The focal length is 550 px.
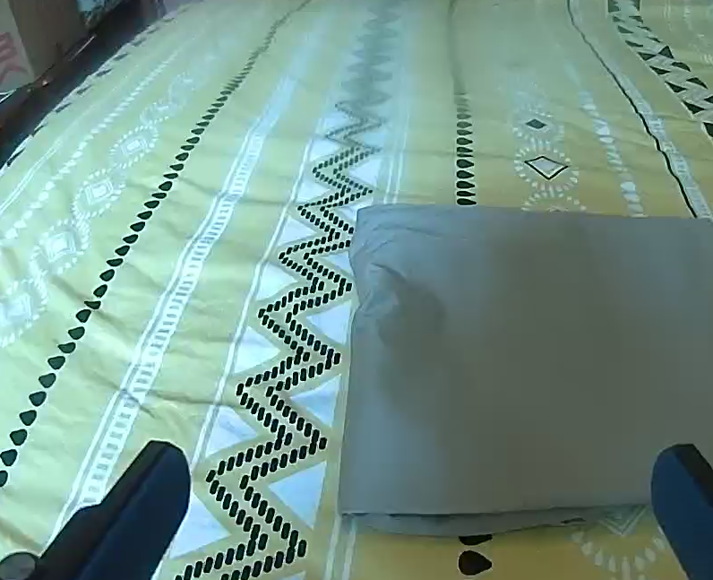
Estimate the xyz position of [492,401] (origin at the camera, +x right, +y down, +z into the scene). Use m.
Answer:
(0.084, 0.070, 0.333)

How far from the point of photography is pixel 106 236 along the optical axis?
54.7 centimetres

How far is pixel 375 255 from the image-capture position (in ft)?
1.381

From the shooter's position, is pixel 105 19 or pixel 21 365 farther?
pixel 105 19

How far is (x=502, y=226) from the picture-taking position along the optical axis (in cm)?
45.0

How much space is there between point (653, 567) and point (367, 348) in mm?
231

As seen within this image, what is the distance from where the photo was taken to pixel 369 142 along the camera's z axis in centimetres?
64.6

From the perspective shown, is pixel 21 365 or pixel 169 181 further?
pixel 169 181

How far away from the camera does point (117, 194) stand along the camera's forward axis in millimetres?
602

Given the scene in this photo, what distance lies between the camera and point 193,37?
1.003m

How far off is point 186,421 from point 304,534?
124 millimetres

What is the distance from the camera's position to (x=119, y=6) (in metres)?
1.799

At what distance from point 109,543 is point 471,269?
362mm

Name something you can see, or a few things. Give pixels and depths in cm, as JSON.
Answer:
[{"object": "yellow patterned bedspread", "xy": [150, 306], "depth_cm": 46.6}, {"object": "grey pants", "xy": [554, 359], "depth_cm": 35.2}]

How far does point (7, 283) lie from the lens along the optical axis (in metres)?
0.501

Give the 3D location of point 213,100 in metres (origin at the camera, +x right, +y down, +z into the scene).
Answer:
(-0.213, -0.275, 0.758)

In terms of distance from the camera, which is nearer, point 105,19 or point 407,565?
point 407,565

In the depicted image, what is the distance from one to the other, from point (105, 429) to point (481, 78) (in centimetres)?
68.9
